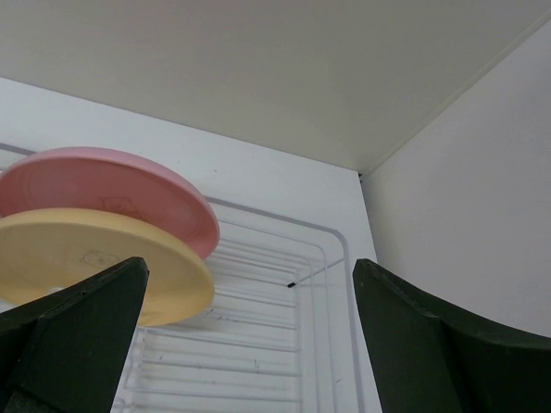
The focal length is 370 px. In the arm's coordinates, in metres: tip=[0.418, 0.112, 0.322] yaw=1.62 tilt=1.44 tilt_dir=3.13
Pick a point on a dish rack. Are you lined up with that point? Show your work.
Dish rack: pixel (259, 369)
Going straight down, the gripper lands at: (149, 376)
Gap right in the picture ~ 0.129 m
Gap up in the picture ~ 0.016 m
Picture right, in the arm's axes = (cos(yaw), sin(yaw)) = (cos(1.62), sin(1.62)) = (-0.049, 0.999)
Picture up, in the arm's axes = (-sin(yaw), cos(yaw)) = (-0.999, -0.049)
Move = gap right * picture right + gap up * picture up = 0.129 * (-0.049, 0.999) + 0.016 * (-0.999, -0.049) = (-0.022, 0.128) m
Goal = tip + move = (0.418, 0.112) + (-0.022, 0.128) = (0.396, 0.240) m
Length of the move = sqrt((-0.022)**2 + 0.128**2) = 0.130 m
Lined up (within 0.02 m)? 0.130 >= 0.02, so no
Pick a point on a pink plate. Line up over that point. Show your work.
Pink plate: pixel (91, 178)
Going straight down, the gripper lands at: (149, 376)
Gap right in the picture ~ -0.087 m
Gap up in the picture ~ 0.117 m
Picture right, in the arm's axes = (cos(yaw), sin(yaw)) = (cos(1.62), sin(1.62)) = (-0.049, 0.999)
Picture up, in the arm's axes = (-sin(yaw), cos(yaw)) = (-0.999, -0.049)
Move = gap right * picture right + gap up * picture up = -0.087 * (-0.049, 0.999) + 0.117 * (-0.999, -0.049) = (-0.113, -0.093) m
Goal = tip + move = (0.418, 0.112) + (-0.113, -0.093) = (0.305, 0.019) m
Length of the move = sqrt((-0.113)**2 + (-0.093)**2) = 0.146 m
Lined up before the move (within 0.02 m)? 0.146 >= 0.02, so no
